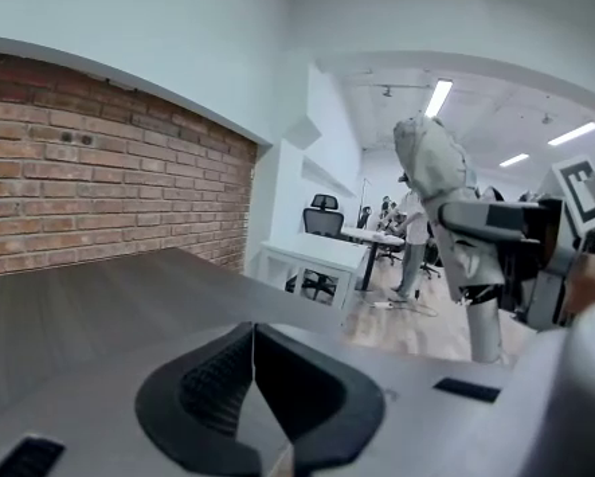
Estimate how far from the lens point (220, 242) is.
About 124 cm from the camera.

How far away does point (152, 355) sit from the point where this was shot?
About 29 cm.

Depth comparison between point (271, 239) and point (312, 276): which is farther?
The more distant is point (312, 276).

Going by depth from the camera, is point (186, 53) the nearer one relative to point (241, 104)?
yep

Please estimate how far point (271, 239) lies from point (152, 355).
About 119 cm, straight-line.

